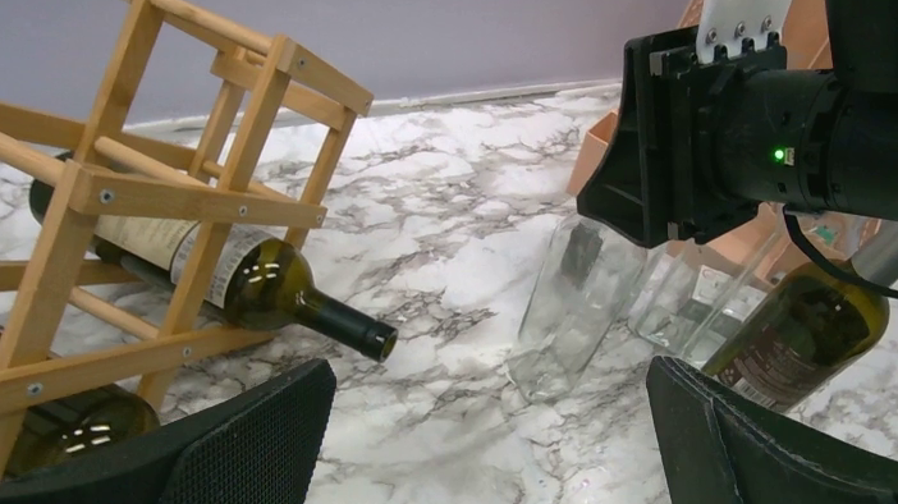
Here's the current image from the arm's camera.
Operator: The wine bottle near (99, 417) doesn't move. Which way, right or left, does the rack near (265, 65) need to travel in the image to reach it?
Robot: left
Operator: Ignoring horizontal offset, is the rack near (265, 65) down or up from the wine bottle near (99, 417) in the frame?
Robot: up
